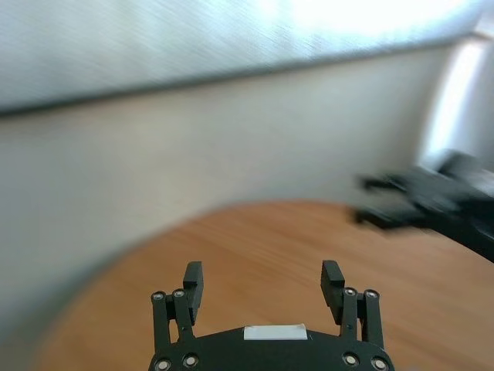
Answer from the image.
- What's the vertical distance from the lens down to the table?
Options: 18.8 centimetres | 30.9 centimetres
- 30.9 centimetres
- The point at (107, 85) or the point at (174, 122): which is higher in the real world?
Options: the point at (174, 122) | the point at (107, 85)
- the point at (107, 85)
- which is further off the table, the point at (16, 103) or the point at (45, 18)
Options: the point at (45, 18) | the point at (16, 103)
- the point at (45, 18)
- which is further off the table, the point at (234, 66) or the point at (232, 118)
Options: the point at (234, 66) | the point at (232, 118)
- the point at (234, 66)
